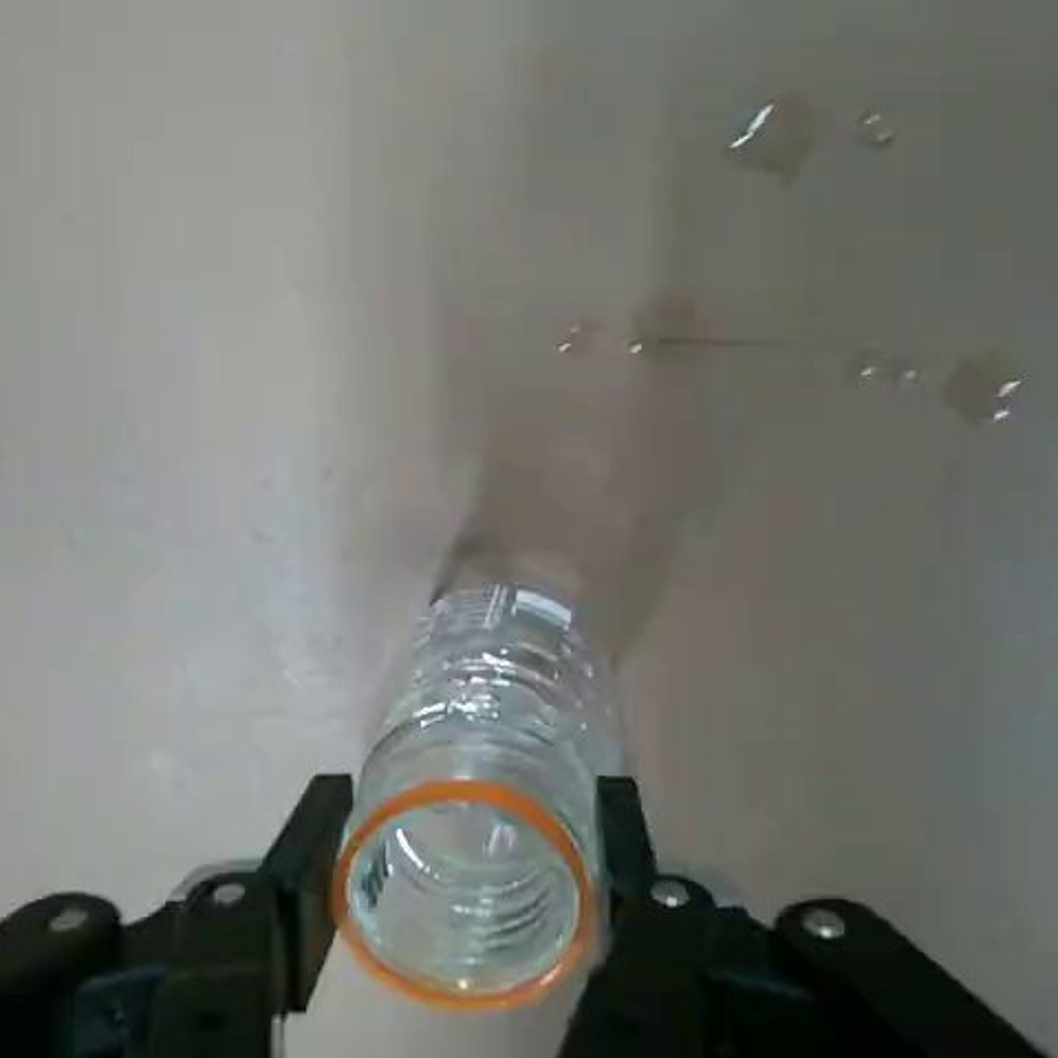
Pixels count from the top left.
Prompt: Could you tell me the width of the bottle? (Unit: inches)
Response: Roughly 1.6 in.

